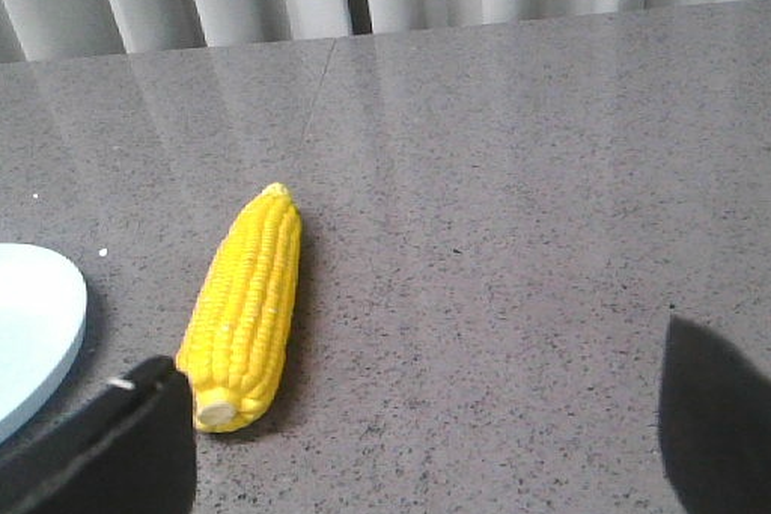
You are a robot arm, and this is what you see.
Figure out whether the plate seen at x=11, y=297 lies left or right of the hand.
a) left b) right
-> a
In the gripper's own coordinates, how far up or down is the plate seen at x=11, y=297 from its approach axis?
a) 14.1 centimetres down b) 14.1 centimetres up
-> a
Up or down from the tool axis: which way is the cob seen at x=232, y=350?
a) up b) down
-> b
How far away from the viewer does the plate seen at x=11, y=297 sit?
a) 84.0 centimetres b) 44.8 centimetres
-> b
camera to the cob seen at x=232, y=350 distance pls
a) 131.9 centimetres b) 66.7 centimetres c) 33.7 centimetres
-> c
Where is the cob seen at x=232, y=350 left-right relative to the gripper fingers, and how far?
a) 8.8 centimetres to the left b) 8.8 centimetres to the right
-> a
